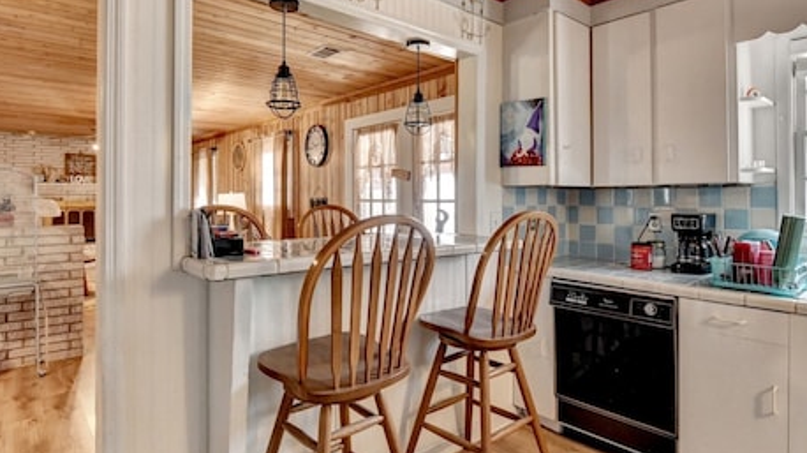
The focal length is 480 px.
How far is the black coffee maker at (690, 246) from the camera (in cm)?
248.6
